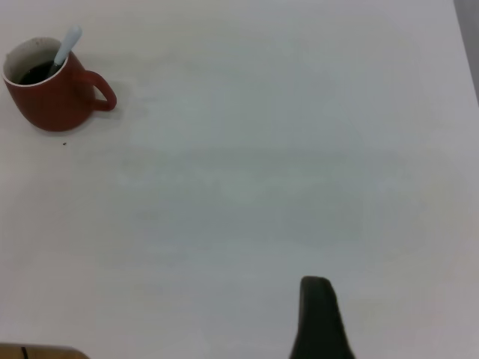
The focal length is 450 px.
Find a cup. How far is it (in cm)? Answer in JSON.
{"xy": [52, 93], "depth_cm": 52.2}
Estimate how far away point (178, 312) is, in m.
0.463
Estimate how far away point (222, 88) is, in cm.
60.2
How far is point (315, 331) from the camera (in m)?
0.096
